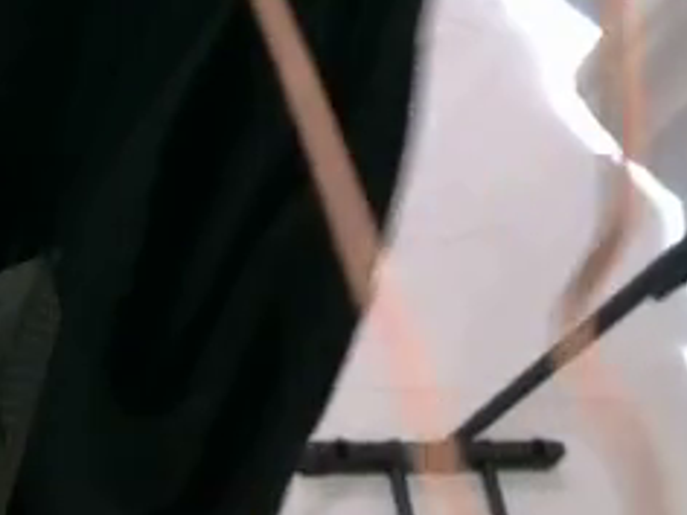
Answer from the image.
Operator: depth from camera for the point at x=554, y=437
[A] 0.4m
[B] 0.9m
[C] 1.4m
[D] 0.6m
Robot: [C]
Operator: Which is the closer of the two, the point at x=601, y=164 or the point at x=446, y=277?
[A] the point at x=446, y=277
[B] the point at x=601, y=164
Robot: [A]
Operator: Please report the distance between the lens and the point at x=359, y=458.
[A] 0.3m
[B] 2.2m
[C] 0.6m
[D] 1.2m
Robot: [D]
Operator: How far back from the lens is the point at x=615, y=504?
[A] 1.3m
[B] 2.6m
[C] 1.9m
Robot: [A]
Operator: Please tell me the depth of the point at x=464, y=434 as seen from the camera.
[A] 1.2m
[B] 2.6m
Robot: [A]
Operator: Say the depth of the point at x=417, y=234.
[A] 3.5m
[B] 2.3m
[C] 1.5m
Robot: [C]
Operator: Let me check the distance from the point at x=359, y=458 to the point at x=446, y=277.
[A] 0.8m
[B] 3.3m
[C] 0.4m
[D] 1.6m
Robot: [C]
